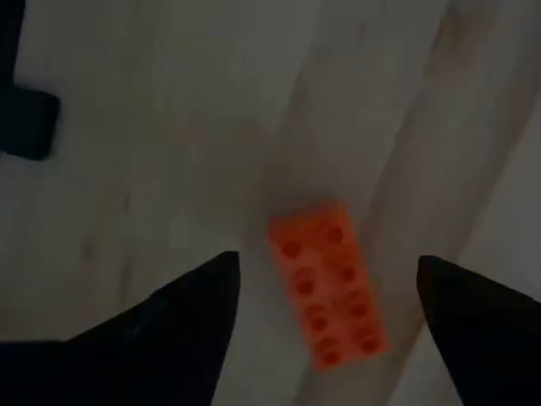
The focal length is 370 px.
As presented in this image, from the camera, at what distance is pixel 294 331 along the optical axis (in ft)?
0.537

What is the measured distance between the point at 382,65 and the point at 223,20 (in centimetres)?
6.2

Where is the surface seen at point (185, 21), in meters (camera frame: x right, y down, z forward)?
(-0.031, -0.067, 0.137)

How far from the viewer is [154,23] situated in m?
0.138

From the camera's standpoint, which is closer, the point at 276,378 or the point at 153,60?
the point at 153,60

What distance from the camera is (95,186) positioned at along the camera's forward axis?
5.94 inches

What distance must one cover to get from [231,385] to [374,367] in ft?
0.220

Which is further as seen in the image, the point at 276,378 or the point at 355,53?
the point at 276,378

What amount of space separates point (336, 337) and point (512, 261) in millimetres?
86

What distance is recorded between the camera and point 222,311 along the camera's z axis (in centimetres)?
9.0

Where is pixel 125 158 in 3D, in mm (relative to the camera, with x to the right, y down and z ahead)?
(-56, -17, 148)

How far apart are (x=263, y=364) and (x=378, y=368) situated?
5.4 cm

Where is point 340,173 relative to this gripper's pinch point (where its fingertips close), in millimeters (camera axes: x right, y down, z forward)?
(10, -31, 40)

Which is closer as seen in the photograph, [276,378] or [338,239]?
[338,239]

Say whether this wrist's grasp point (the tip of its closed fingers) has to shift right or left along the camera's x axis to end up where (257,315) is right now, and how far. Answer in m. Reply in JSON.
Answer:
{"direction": "left", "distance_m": 0.024}

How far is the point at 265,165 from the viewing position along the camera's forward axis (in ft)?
0.485

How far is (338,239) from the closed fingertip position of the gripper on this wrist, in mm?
38

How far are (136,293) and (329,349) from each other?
8.6 cm

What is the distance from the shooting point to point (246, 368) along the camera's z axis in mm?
168

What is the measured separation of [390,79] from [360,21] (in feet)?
0.080

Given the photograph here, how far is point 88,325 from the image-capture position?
164 mm

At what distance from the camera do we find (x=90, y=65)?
141 mm

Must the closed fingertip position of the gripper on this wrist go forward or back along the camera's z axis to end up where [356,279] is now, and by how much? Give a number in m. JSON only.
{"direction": "forward", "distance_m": 0.039}

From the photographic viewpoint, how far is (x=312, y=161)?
14.7 cm

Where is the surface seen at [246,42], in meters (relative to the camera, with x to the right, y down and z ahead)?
(-0.009, -0.060, 0.138)
